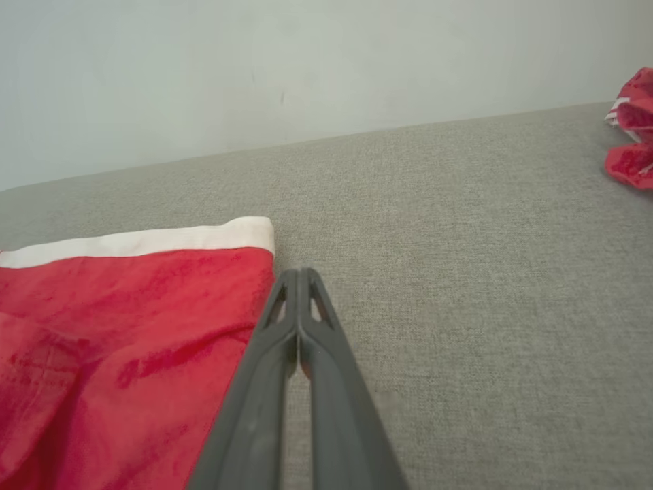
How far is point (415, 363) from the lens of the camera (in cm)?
14.7

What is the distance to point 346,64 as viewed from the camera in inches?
18.00

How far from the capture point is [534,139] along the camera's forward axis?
26.9 cm

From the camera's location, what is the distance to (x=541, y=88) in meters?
0.443

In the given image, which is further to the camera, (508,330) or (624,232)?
(624,232)

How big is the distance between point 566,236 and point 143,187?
363mm

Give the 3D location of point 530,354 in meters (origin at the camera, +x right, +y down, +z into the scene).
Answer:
(0.088, 0.047, 0.142)

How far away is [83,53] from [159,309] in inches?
20.86

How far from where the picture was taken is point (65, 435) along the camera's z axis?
0.395ft

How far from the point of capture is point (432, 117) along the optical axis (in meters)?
0.486

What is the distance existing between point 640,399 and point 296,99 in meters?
0.487

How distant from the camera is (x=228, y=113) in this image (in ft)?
1.704

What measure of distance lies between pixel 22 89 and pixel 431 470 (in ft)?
2.514

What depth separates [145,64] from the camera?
0.485 m

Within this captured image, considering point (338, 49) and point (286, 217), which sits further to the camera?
point (338, 49)

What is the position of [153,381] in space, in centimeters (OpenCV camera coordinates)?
(-7.3, 5.8, 13.2)

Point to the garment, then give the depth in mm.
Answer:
(79, 327), 154 mm
